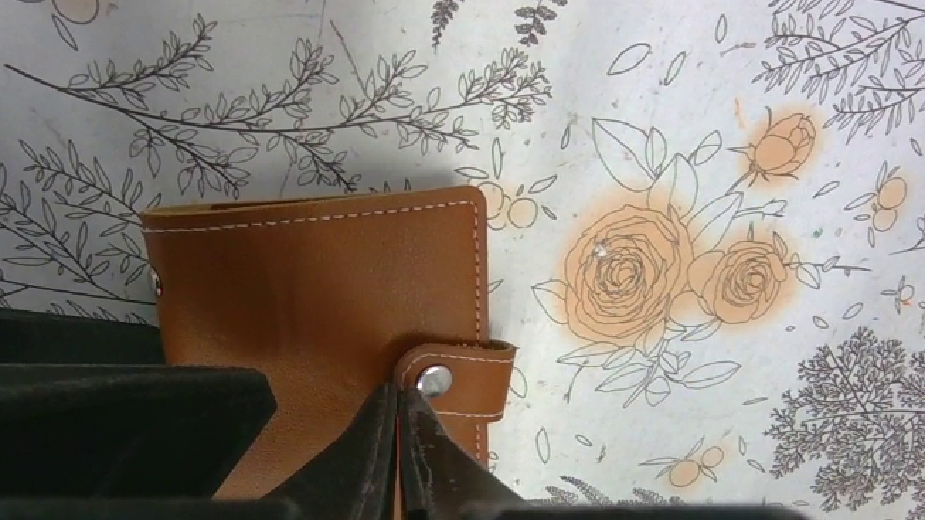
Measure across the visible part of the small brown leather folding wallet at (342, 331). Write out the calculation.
Real size ~ 7.7 cm
Endpoints: (167, 358), (487, 310)
Apparent size = sqrt((487 - 167)**2 + (358 - 310)**2) = 324 px
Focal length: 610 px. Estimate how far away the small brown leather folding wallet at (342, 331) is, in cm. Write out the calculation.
Depth = focal length * real size / apparent size = 610 * 7.7 / 324 = 14.5 cm
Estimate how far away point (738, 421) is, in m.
0.203
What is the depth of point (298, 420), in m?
0.153
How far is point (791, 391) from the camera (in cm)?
20.3
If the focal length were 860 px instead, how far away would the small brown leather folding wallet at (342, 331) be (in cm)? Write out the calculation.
Depth = focal length * real size / apparent size = 860 * 7.7 / 324 = 20.4 cm
